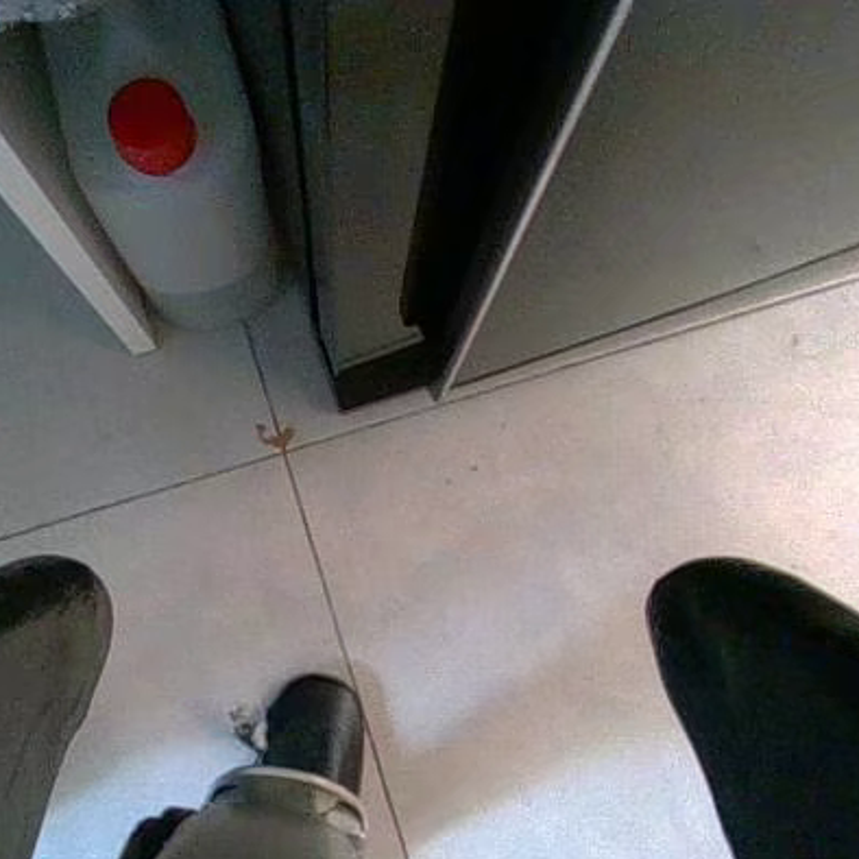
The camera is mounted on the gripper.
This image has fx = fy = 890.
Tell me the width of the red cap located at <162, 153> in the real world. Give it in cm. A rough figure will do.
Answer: 4 centimetres.
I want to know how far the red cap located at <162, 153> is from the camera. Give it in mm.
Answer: 463 millimetres.
